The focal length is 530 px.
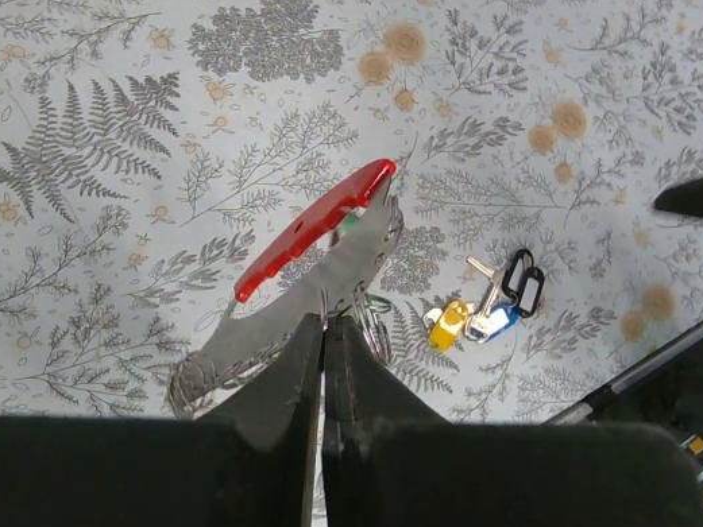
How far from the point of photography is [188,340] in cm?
39.7

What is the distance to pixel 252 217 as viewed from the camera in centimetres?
42.1

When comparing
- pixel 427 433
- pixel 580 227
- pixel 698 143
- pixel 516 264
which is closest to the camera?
pixel 427 433

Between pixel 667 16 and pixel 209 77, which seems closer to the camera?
pixel 209 77

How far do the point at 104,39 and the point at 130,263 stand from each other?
179 mm

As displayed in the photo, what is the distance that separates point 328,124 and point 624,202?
309mm

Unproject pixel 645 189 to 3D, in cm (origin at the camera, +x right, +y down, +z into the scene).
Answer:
(30.0, -7.6, 54.0)

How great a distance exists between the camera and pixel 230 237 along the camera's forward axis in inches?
16.32

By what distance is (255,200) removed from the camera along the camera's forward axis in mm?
423

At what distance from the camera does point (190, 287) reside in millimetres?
402

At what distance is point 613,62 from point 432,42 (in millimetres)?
205

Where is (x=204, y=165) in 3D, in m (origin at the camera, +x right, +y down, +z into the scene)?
(-0.118, -0.079, 0.415)

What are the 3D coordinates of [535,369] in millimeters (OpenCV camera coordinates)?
(166, 97, 480)

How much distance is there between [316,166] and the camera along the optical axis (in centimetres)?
44.1

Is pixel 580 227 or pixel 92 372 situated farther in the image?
pixel 580 227

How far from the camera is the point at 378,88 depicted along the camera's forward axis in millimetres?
466

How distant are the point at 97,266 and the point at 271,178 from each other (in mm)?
150

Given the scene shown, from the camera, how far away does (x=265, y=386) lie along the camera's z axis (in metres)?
0.091

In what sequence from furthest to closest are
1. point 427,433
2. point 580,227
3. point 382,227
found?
point 580,227
point 382,227
point 427,433

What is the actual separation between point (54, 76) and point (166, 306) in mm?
196

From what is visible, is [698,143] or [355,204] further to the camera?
[698,143]

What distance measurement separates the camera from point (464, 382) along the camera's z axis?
0.459m

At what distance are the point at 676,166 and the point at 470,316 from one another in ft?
0.963
